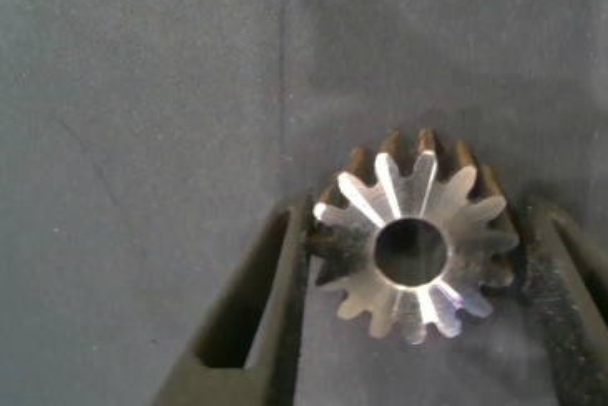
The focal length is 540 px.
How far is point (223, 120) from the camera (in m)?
0.127
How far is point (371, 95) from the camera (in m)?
0.122
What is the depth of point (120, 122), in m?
0.129
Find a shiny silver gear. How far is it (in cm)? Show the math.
Pixel: (422, 200)
Edges: (321, 244), (512, 230)
Span in pixels = √((512 − 321)² + (244 − 230)²) = 192 px
True span ≈ 3.9 cm
Depth = focal length × true span ÷ span in pixels = 540 × 3.9 ÷ 192 = 11.0 cm
